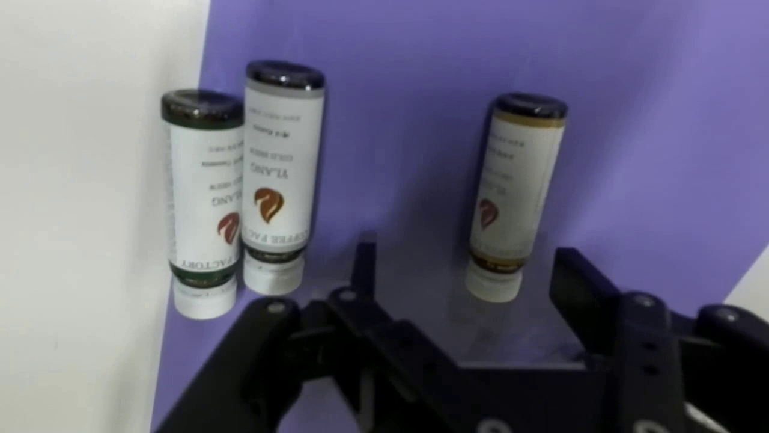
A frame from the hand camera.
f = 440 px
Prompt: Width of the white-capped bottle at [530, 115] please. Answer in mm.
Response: 24 millimeters

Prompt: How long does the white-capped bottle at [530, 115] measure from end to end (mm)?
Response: 83 millimeters

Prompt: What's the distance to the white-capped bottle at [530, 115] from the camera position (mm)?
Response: 147 millimeters

